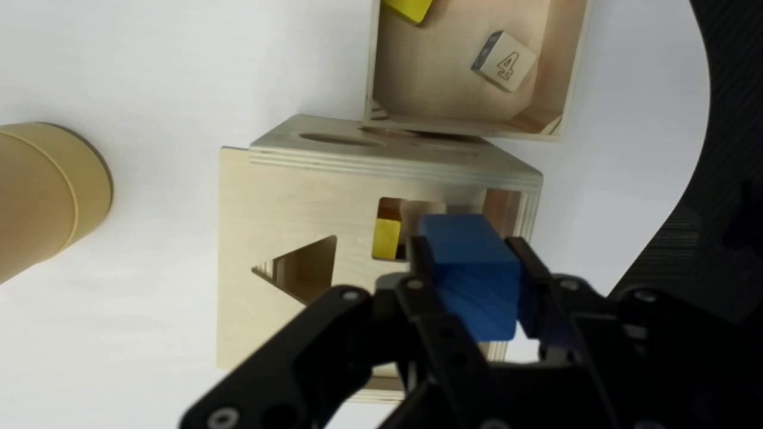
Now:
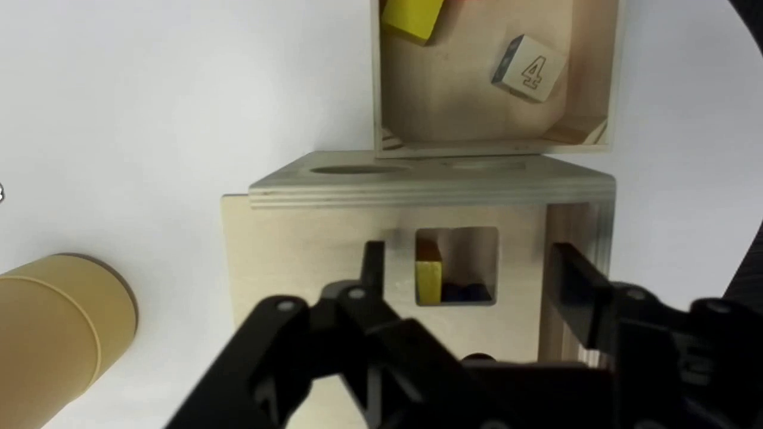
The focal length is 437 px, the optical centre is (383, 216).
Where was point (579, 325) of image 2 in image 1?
on the gripper
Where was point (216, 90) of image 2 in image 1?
out of view
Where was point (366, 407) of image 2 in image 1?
on the gripper
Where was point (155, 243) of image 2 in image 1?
[139, 128]
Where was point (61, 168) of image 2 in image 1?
[52, 36]
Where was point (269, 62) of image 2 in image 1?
out of view
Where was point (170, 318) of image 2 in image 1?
[143, 204]
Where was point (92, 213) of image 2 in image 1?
[79, 87]
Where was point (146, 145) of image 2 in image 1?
[145, 29]
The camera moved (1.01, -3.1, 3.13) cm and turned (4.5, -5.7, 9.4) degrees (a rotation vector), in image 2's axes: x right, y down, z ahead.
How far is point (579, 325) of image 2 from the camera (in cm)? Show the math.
In image 1: it moves with the camera, so can't triangulate
Depth ≈ 14.2 cm
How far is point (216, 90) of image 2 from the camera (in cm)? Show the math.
In image 1: out of view, so can't triangulate
Depth ≈ 29.4 cm
